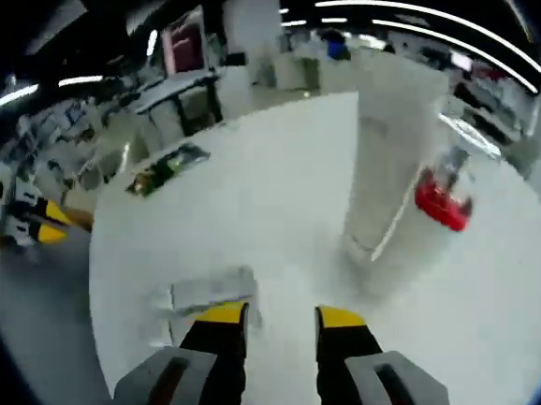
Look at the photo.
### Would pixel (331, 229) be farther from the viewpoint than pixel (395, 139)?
yes

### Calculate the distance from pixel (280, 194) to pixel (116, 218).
~30.0 cm

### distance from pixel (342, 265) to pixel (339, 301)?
~4.1 cm

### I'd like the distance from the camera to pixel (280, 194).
~27.5 cm

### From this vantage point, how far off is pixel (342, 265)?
~19.2 cm

